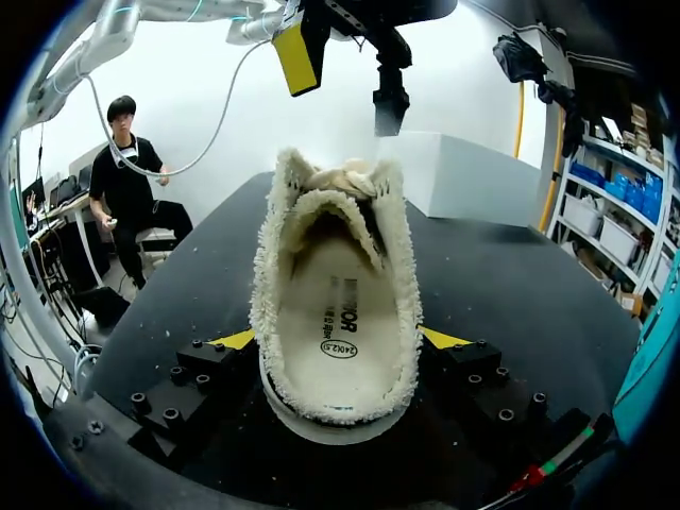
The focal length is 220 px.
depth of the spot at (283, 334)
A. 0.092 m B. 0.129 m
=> A
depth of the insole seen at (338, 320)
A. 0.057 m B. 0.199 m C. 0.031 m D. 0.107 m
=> D
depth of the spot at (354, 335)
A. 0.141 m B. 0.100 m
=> B
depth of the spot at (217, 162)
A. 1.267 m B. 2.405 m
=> A
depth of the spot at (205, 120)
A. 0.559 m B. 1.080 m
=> B
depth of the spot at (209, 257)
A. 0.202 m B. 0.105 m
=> A
